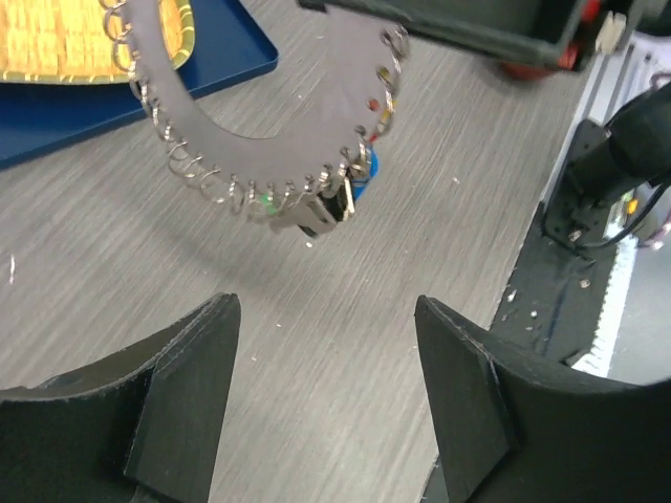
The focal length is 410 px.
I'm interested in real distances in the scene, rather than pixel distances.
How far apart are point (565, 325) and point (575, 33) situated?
361mm

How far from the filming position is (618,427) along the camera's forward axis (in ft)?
0.16

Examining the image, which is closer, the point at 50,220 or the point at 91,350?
the point at 91,350

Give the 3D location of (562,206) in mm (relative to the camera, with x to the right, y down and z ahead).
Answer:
(256, -53, 463)

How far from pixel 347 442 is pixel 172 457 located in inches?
10.66

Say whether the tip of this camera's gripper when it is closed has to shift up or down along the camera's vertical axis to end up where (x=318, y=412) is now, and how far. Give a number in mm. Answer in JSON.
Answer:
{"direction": "down", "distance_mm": 111}

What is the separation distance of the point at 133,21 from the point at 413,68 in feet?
1.27

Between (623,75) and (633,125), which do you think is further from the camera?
(623,75)

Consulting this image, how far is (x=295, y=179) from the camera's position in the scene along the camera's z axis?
18.5 centimetres

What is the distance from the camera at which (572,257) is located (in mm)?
450

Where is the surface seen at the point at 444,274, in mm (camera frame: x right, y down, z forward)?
(106, 20, 407)

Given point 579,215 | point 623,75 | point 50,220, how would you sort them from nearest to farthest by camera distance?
point 50,220 < point 579,215 < point 623,75

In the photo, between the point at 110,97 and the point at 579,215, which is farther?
the point at 579,215

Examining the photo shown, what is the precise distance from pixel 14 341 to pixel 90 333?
0.05 meters

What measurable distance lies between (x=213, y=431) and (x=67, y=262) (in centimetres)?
28.5

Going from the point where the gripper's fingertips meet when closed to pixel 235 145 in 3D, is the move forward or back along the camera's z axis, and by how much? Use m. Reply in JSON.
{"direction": "forward", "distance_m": 0.045}

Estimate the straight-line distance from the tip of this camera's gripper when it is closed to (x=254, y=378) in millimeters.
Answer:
210

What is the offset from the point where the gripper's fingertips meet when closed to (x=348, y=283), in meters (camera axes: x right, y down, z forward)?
(0.015, 0.009, 0.231)

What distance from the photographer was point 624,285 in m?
0.45

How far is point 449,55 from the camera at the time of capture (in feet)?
1.72

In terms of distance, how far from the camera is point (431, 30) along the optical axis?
12.4 cm

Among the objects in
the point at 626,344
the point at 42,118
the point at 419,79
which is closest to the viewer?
the point at 42,118

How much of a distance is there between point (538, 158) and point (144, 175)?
0.44m

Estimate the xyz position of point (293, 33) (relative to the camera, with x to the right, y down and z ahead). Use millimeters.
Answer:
(-51, -257, 476)

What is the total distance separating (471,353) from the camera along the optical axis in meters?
0.09

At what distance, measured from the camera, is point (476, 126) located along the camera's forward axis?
48.9 centimetres

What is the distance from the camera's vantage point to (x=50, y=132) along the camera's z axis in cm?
36.4
